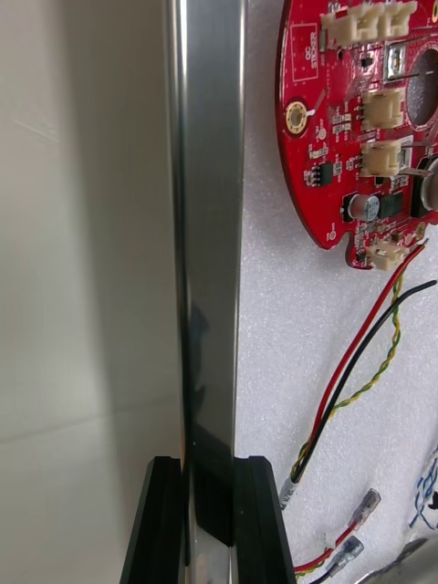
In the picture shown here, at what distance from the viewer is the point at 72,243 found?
0.093m

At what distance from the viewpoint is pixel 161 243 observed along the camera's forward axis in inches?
4.08

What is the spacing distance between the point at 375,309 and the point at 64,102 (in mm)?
138

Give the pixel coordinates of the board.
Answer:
[366,118]

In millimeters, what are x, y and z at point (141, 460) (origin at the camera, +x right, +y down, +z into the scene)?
(-25, 61, 130)

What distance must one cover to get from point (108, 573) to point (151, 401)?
0.272ft

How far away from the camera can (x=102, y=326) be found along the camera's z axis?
10.5 centimetres

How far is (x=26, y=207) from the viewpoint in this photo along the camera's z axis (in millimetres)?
87

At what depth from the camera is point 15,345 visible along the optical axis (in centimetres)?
9.7

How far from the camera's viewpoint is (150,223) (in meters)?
0.100

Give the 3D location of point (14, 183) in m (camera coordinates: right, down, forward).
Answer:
(-0.046, -0.025, 0.084)

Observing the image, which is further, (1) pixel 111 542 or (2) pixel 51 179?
(1) pixel 111 542

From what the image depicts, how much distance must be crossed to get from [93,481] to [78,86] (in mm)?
121

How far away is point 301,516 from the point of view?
0.198 meters

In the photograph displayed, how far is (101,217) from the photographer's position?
94mm

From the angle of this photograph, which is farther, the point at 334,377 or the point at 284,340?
the point at 334,377

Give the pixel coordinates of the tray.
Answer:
[213, 227]

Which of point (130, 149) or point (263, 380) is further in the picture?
point (263, 380)

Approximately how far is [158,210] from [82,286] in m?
0.030
